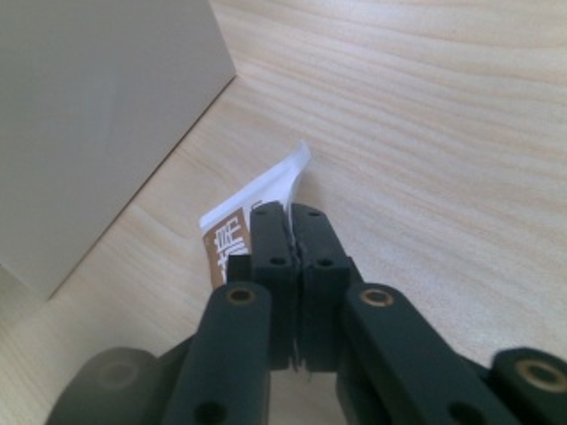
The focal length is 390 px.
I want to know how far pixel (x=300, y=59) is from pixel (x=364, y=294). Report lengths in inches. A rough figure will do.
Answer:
5
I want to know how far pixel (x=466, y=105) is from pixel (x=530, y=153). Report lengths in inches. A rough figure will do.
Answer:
1
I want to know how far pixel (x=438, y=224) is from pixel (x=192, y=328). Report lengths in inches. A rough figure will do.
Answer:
3
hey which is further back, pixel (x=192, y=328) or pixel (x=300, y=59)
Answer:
pixel (x=300, y=59)
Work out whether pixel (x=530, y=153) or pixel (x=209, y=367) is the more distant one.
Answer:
pixel (x=530, y=153)
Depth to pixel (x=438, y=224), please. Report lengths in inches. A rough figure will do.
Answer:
5
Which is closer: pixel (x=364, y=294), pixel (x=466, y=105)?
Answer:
pixel (x=364, y=294)
